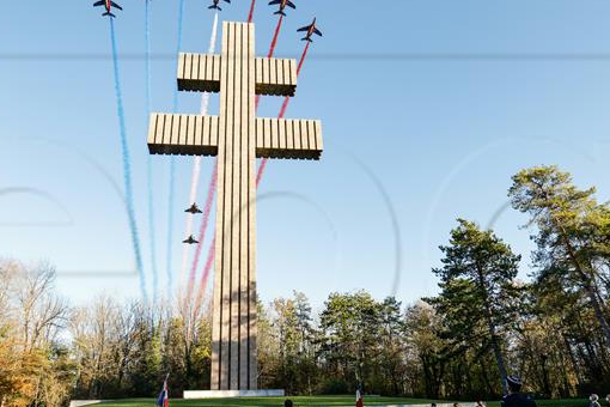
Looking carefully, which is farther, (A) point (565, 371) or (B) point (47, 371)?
(A) point (565, 371)

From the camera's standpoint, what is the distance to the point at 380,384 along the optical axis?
5717 centimetres

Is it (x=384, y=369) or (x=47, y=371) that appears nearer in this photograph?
(x=47, y=371)

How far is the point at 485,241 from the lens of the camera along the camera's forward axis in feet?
142

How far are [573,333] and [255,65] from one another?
3736 centimetres

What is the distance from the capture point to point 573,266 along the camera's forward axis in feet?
115

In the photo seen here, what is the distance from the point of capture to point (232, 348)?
25610 millimetres

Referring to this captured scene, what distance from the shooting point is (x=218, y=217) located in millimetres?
27494

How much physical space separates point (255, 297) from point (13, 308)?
24913 millimetres

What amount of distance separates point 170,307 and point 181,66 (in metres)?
36.5

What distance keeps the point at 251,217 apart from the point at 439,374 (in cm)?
4095

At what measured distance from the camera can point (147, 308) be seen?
56.8m

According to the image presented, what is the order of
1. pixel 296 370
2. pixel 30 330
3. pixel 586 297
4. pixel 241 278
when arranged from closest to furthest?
pixel 241 278
pixel 586 297
pixel 30 330
pixel 296 370

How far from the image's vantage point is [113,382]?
163 feet

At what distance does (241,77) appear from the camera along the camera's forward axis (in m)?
29.9

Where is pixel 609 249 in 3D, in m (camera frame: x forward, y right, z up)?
(32.57, 19.79, -3.01)

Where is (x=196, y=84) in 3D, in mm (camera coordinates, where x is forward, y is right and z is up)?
(29689, -6832, 7452)

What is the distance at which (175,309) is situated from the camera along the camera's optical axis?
57.5 metres

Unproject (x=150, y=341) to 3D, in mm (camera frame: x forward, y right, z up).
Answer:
(52840, -17482, -15508)

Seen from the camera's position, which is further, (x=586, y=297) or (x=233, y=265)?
(x=586, y=297)

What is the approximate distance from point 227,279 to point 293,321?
133 ft

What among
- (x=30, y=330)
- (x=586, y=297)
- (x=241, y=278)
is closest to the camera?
(x=241, y=278)

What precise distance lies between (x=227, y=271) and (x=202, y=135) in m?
8.11
